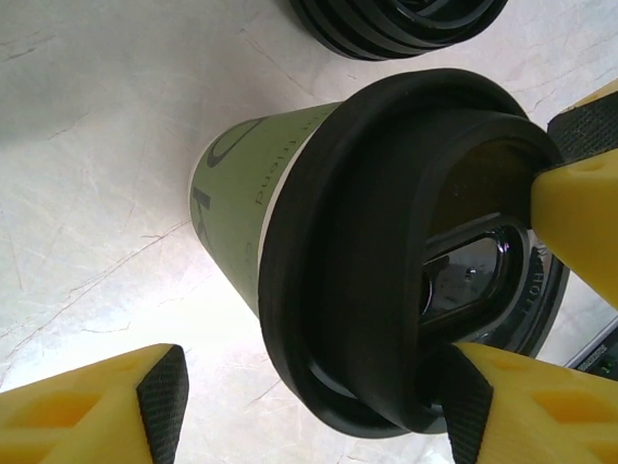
1. For someone opposite the camera, to bring the black lid at <369, 269> closer to the takeout coffee at <239, 208>, should I say move it to your right or left?
right
2. Suppose the robot is aiming for the black lid at <369, 269> but is positioned above the takeout coffee at <239, 208> by mistake. To fix this, should it move left or right?
right
3. Suppose a leash fixed at the camera lets a toy go as far as the black lid at <369, 269> at most. Could the toy get to the takeout coffee at <239, 208>?
no
